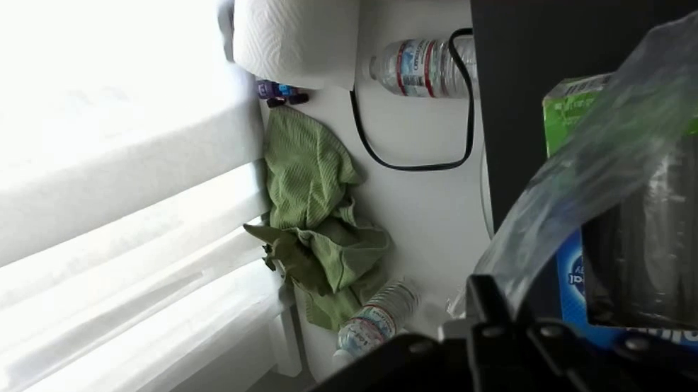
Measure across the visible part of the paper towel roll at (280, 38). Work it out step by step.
Physical size ≈ 14.6 cm
Edges: (233, 37), (356, 42)
Size in pixels = √((356 − 233)² + (42 − 37)²) = 123 px
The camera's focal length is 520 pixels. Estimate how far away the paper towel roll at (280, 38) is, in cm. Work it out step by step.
Distance from the camera = focal length × physical size / size in pixels = 520 × 14.6 / 123 = 61.7 cm
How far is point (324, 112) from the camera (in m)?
0.733
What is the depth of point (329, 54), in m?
0.619
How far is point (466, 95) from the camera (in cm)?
59.4
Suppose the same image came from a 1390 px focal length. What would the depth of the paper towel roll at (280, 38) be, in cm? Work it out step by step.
Distance from the camera = focal length × physical size / size in pixels = 1390 × 14.6 / 123 = 165.0 cm
